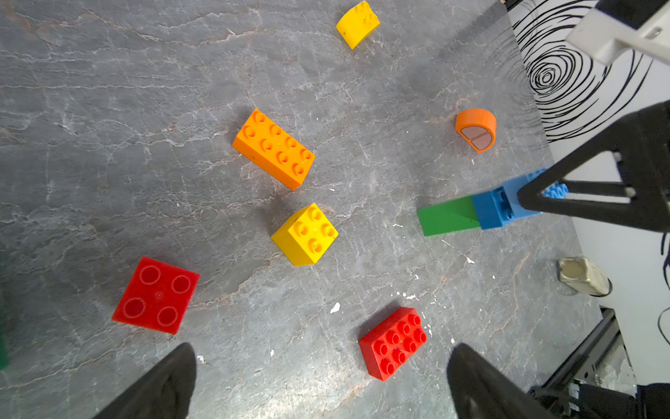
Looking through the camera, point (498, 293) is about 0.38 m away.
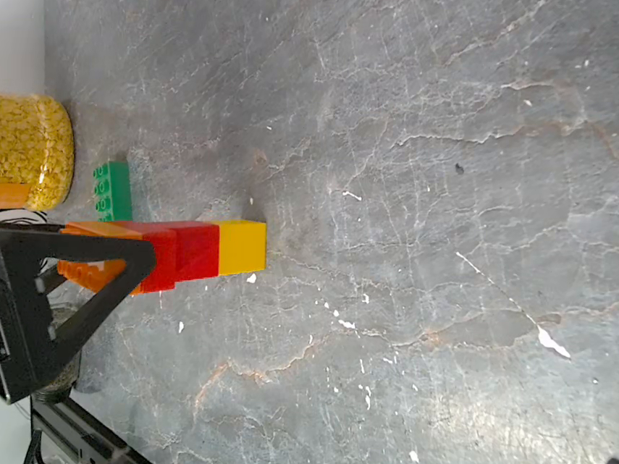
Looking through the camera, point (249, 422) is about 0.38 m away.
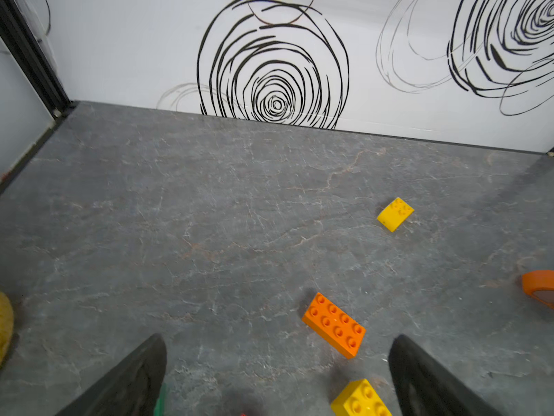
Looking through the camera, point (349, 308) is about 0.29 m away.
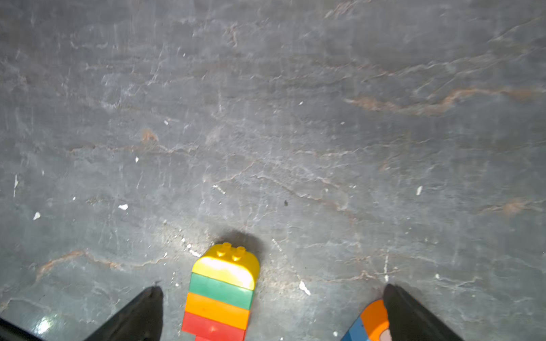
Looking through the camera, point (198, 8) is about 0.24 m away.
